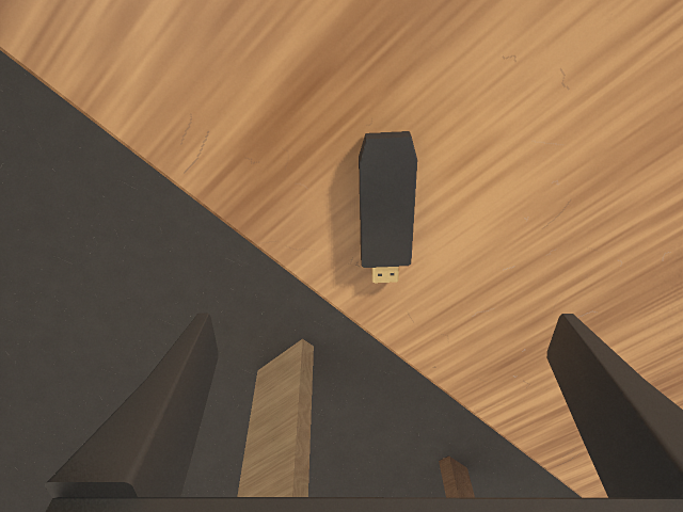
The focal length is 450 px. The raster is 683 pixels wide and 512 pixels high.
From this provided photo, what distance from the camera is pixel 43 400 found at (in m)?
1.460

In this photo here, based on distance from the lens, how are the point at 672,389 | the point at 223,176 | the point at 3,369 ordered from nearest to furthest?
the point at 223,176
the point at 672,389
the point at 3,369

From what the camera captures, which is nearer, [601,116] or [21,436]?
[601,116]

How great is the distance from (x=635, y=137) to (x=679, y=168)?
0.057 ft

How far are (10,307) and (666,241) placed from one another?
4.871 ft

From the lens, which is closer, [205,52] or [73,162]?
[205,52]

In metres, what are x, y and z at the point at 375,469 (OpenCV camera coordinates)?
(0.131, 0.831, 1.753)

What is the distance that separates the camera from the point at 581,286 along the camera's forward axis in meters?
0.144

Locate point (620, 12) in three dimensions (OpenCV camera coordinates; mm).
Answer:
(61, -53, 98)

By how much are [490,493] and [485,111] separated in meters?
2.128

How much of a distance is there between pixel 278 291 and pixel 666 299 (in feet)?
3.624

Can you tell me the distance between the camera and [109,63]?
10.2cm

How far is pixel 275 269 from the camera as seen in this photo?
3.837 ft

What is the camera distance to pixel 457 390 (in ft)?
0.568

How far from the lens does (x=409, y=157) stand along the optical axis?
0.111 metres

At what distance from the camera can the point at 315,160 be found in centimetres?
11.7

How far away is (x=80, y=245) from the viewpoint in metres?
1.113

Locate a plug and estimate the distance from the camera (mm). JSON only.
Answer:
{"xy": [386, 203], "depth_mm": 118}
